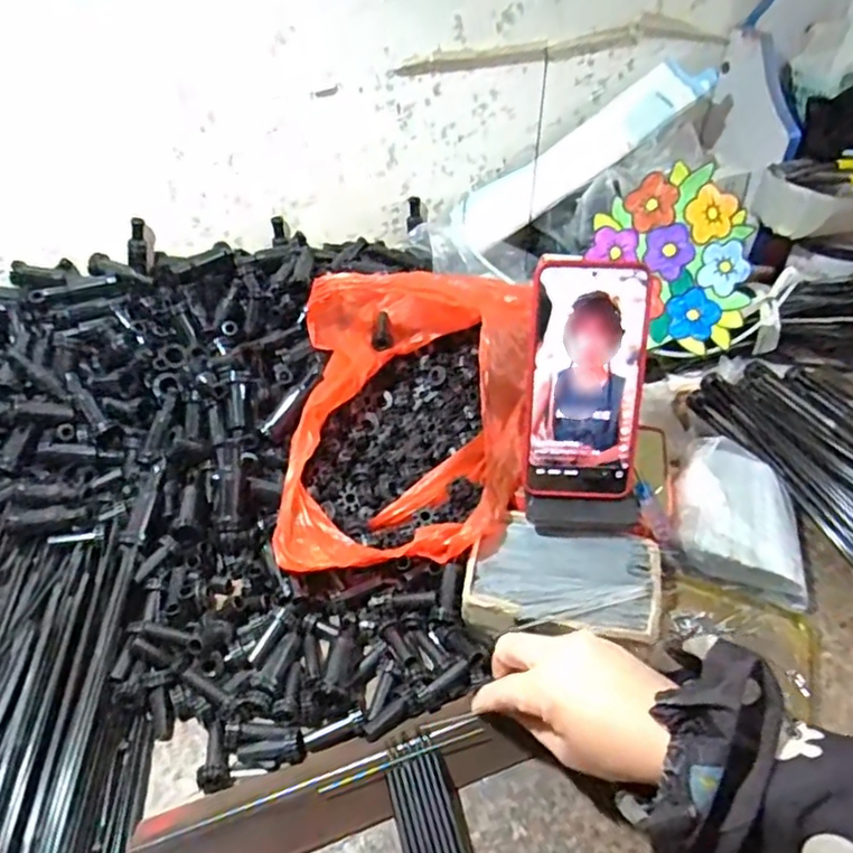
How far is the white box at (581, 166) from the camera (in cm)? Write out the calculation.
Opposite edges: (462, 239), (711, 69)
Physical size across the line of sight ≈ 33.0 cm
Apparent size = √((711 − 462)² + (239 − 69)²) = 301 px
Focal length ≈ 670 px
Distance from the camera = focal length × physical size ÷ apparent size = 670 × 33.0 ÷ 301 = 73.5 cm
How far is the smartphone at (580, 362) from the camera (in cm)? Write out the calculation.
Opposite edges: (593, 260), (582, 498)
Physical size across the line of sight ≈ 16.3 cm
Apparent size = √((593 − 582)² + (498 − 260)²) = 238 px
Distance from the camera = focal length × physical size ÷ apparent size = 670 × 16.3 ÷ 238 = 45.9 cm
